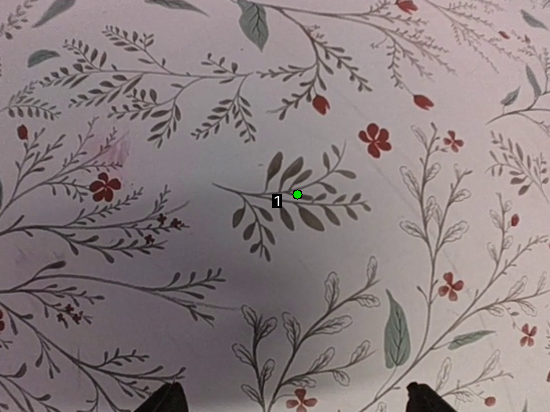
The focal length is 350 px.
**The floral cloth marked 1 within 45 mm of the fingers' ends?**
No

